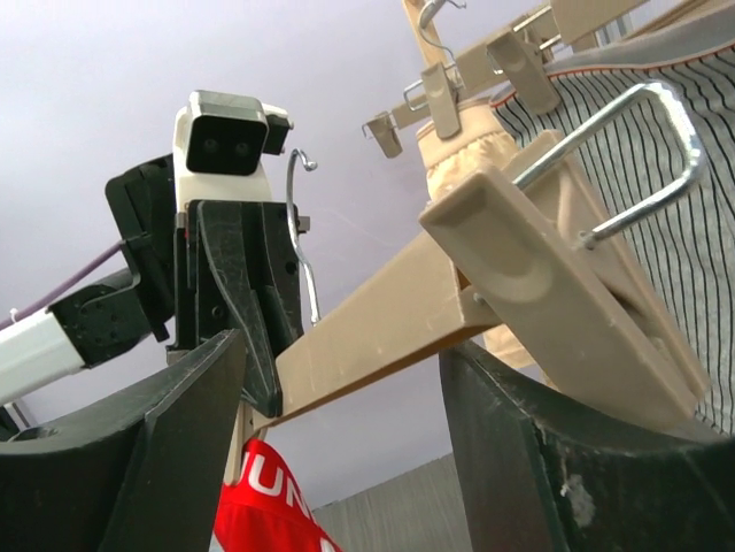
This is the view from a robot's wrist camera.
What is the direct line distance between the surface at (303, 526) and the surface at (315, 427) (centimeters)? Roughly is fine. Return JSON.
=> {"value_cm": 53}
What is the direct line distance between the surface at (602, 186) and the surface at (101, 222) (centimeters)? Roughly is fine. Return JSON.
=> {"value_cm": 68}
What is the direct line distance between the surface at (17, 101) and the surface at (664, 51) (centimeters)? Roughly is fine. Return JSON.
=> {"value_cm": 79}
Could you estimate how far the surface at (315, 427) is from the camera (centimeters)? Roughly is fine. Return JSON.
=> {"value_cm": 79}
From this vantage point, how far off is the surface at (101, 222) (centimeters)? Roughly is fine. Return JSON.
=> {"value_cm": 73}
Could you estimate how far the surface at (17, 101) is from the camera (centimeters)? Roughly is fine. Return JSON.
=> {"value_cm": 68}
